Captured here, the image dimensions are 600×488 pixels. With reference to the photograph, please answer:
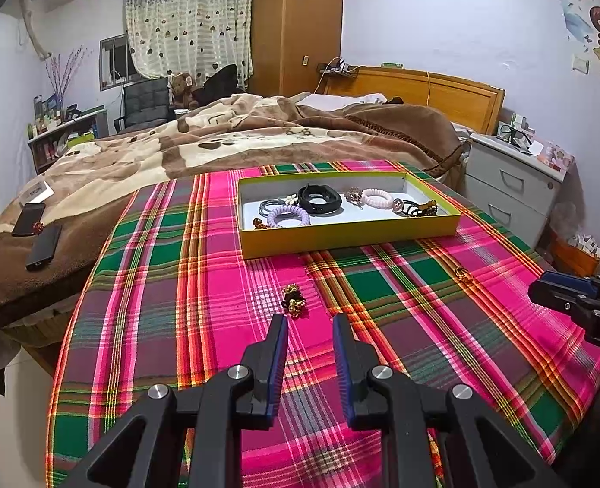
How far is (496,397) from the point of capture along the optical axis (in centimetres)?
13.4

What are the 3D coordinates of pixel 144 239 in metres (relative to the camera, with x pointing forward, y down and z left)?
(0.296, -0.007, 0.198)

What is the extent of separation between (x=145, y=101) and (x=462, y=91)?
2487mm

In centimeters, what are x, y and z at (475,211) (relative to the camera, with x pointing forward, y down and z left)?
(39.1, -6.0, -30.7)

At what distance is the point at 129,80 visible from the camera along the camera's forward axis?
1783 millimetres

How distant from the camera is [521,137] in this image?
79.8cm

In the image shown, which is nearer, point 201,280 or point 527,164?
point 201,280

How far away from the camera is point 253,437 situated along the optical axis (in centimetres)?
12.8

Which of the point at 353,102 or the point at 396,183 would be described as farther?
the point at 353,102

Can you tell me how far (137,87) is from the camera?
1.80m

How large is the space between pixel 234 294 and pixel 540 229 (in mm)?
1013

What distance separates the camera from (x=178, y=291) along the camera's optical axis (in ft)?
0.75

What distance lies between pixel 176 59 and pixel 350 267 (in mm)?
2734

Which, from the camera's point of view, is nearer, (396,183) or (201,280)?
(201,280)

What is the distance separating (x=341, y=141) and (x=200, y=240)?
0.78 metres

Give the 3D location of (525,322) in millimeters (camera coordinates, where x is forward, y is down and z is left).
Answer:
(190, 80, -232)

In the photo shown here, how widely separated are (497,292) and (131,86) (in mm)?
2813

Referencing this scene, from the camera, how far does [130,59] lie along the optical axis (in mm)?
1669

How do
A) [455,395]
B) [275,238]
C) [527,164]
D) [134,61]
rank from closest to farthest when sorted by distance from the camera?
[455,395]
[275,238]
[527,164]
[134,61]

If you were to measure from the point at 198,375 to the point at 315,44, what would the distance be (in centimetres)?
235.5

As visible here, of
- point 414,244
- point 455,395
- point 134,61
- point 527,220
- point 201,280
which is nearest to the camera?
point 455,395

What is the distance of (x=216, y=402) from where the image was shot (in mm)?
62

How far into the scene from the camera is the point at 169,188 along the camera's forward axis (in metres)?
0.43
